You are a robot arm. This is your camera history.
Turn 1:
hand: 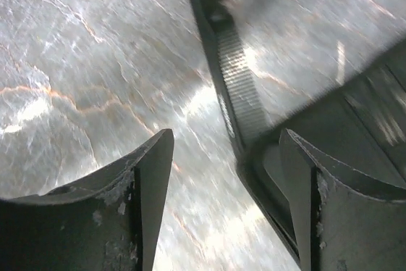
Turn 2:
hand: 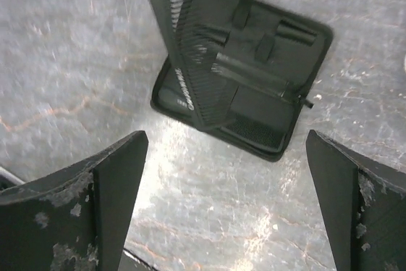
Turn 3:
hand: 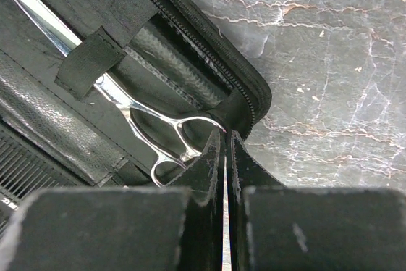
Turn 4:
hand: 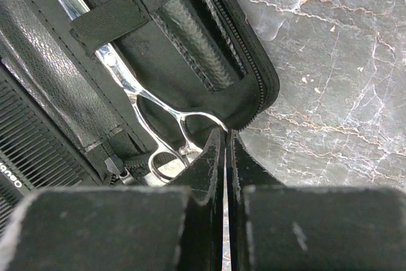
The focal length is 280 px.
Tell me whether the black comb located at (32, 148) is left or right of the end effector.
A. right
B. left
B.
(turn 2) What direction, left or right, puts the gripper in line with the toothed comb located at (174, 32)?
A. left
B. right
A.
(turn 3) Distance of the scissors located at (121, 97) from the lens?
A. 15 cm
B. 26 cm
A.
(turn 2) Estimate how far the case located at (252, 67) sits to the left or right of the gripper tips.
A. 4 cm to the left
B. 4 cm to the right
B.
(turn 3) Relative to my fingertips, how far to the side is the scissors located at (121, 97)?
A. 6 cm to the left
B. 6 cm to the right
A.
